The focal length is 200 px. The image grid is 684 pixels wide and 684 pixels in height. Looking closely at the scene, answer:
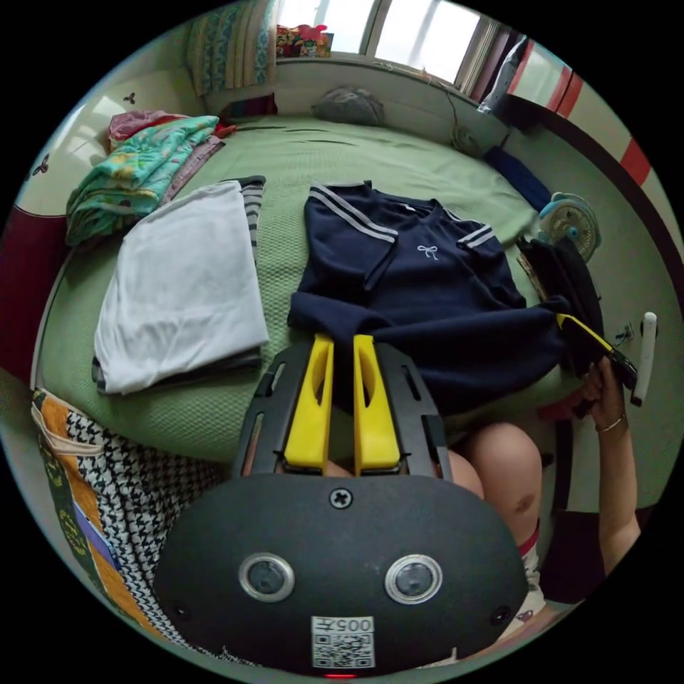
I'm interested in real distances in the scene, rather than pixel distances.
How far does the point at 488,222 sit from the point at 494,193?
1.413ft

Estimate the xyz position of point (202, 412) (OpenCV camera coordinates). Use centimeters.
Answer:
(-18.6, 8.4, 21.3)

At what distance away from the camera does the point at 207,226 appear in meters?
0.255

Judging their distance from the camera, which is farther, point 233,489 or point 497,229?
point 497,229

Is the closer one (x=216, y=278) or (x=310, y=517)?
(x=310, y=517)

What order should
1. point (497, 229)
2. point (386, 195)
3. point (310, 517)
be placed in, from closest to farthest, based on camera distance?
point (310, 517) < point (386, 195) < point (497, 229)

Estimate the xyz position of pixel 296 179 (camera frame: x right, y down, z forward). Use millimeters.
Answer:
(-117, -392, 363)

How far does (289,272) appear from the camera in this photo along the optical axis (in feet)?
0.904

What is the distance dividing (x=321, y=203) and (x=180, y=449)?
0.469 meters

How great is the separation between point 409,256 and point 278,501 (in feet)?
1.198

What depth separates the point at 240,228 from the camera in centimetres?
26.1

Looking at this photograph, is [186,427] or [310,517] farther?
[186,427]

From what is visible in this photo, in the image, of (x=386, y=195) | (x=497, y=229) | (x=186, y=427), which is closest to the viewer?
(x=186, y=427)

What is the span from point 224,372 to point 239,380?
2.0 centimetres

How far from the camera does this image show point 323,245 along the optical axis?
27.8cm

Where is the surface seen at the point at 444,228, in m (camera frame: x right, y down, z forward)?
(0.222, -0.267, 0.372)

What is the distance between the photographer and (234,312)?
0.762 feet

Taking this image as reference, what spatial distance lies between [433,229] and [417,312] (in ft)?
0.751

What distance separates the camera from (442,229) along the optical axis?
1.215 ft

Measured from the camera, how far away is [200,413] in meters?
0.212

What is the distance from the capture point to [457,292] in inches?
12.62

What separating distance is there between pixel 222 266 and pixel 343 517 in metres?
0.313

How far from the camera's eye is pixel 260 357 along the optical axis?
24.2 cm
